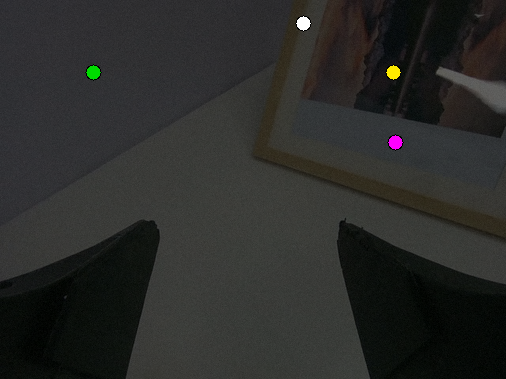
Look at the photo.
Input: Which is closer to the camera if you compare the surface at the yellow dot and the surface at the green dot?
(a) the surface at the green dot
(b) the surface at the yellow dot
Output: b
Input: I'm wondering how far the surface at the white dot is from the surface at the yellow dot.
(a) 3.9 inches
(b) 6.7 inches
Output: b
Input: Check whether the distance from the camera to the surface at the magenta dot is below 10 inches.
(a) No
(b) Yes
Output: a
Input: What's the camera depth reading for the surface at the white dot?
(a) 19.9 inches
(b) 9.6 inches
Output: a
